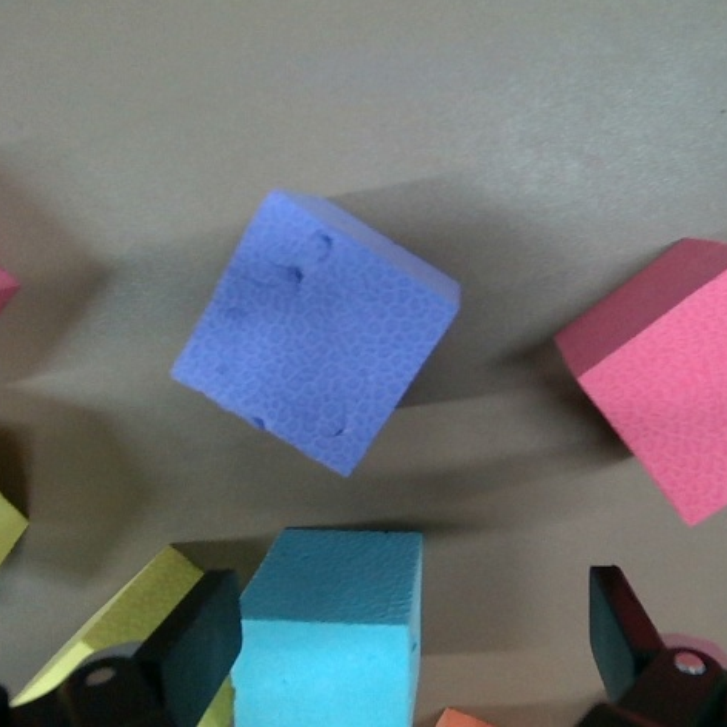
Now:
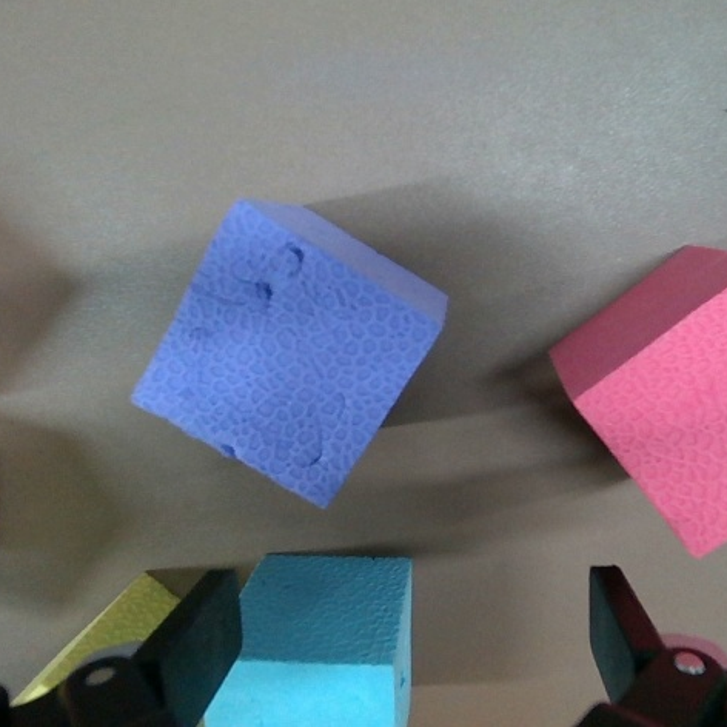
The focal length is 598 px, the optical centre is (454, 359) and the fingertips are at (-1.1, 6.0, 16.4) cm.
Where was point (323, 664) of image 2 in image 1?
[343, 624]
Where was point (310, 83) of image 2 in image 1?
[333, 83]
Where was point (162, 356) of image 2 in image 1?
[199, 334]
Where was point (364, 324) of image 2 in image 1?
[386, 305]
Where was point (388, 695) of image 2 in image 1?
[403, 654]
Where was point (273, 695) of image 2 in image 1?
[296, 653]
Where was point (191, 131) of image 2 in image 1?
[220, 127]
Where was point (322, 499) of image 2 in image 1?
[345, 468]
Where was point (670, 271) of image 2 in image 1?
[668, 261]
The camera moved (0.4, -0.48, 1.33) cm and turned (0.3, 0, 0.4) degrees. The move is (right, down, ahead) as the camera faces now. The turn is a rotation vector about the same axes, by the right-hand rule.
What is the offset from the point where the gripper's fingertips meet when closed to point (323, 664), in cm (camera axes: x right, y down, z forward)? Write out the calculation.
In image 1: (343, 624)
Lens distortion: small
Without the rotation = (343, 624) rotated by (-0.3, 0, -0.4) degrees = (345, 629)
Shift in y = 629 - 664 = -35 px
Pixels from centre = 629 - 359 = 270 px
Depth = (focal length * move down - pixels from centre * move ahead) / shift = (598 * (-0.48) - 270 * 1.33) / (-35) = (-287.04 - 359.1) / (-35) = -646.14 / (-35) = 18.5 cm
Right of the camera = (x - centre x) * depth / focal length = (323 - 454) * 18.5 / 598 = -4.1 cm
Down from the camera = (y - centre y) * depth / focal length = (664 - 359) * 18.5 / 598 = 9.4 cm
From the fingertips = (right, down, depth) - fingertips = (-4.1, 9.4, 18.5) - (-1.1, 6.0, 16.4) = (-3.0, 3.4, 2.1) cm
Between the fingers? no
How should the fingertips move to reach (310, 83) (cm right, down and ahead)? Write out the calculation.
In image 1: (333, 83)
Lens distortion: small
Without the rotation = (333, 83) rotated by (-0.3, 0, -0.4) degrees = (331, 88)
Shift in x = 331 - 310 = 21 px
Pixels from centre = 331 - 454 = -123 px
Depth = (focal length * move right - pixels from centre * move ahead) / shift = (598 * 0.4 - (-123) * 1.33) / 21 = (239.2 - (-163.59)) / 21 = 402.79 / 21 = 19.2 cm
Right of the camera = (x - centre x) * depth / focal length = (310 - 454) * 19.2 / 598 = -4.6 cm
Down from the camera = (y - centre y) * depth / focal length = (83 - 359) * 19.2 / 598 = -8.9 cm
From the fingertips = (right, down, depth) - fingertips = (-4.6, -8.9, 19.2) - (-1.1, 6.0, 16.4) = (-3.5, -14.9, 2.8) cm
Between the fingers? no
